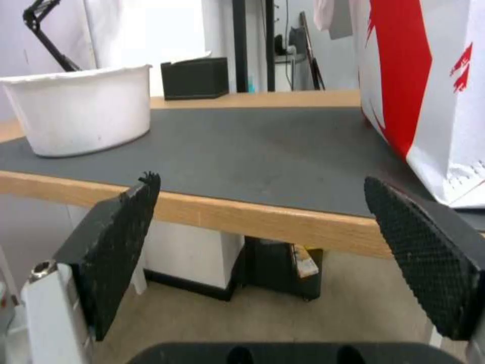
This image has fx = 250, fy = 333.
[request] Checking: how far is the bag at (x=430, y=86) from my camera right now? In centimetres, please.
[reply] 18.2
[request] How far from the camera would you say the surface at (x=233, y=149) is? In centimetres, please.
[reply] 35.4
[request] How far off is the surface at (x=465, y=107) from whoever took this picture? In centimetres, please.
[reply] 17.2
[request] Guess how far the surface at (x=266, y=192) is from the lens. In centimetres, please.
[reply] 24.2
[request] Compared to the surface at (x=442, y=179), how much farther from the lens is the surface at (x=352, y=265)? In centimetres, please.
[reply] 123.3
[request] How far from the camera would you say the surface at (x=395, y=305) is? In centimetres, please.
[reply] 120.5
